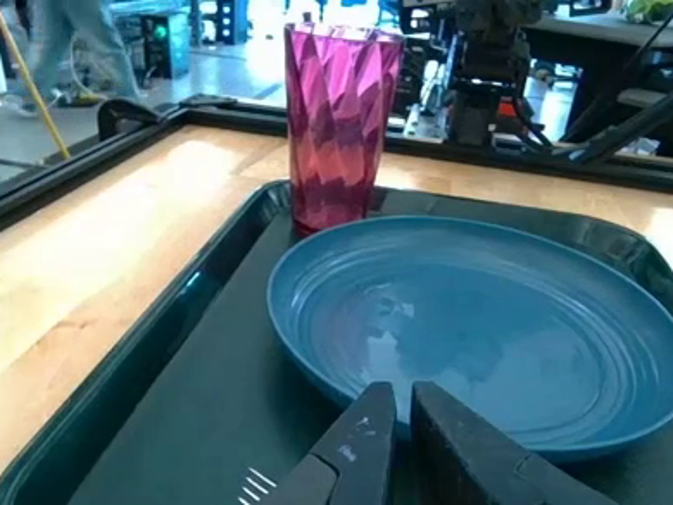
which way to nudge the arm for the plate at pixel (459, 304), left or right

Right.

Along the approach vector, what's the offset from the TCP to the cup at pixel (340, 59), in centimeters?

34.3 cm.

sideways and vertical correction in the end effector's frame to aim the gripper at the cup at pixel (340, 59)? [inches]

Left by 0.8 in; up by 3.6 in.

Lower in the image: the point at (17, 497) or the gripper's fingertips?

The point at (17, 497).

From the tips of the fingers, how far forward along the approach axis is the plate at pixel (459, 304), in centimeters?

29.2 cm.

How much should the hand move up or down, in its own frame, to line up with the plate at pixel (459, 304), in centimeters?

Down by 7.6 cm.

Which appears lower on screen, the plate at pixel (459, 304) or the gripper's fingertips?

The gripper's fingertips.

